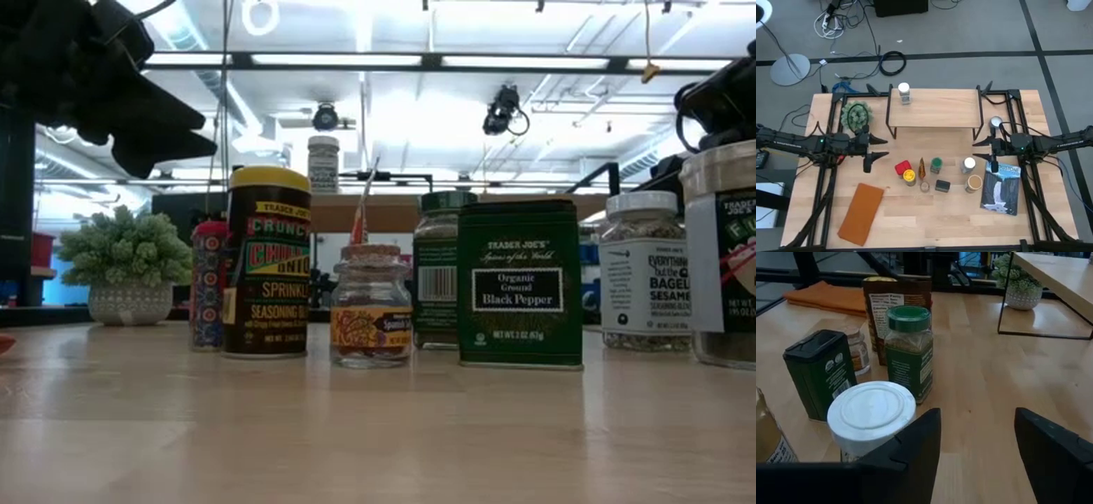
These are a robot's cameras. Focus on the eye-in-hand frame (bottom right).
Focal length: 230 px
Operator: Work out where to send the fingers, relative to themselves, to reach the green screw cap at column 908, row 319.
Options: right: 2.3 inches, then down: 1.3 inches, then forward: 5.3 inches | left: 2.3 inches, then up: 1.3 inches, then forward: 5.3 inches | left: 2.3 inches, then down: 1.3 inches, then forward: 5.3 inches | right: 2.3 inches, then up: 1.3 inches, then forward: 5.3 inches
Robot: left: 2.3 inches, then up: 1.3 inches, then forward: 5.3 inches
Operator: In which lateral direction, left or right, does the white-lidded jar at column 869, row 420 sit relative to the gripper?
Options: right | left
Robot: left
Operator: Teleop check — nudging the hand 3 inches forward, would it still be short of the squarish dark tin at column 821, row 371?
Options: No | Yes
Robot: Yes
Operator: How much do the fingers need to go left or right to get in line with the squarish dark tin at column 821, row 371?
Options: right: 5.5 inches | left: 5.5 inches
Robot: left: 5.5 inches
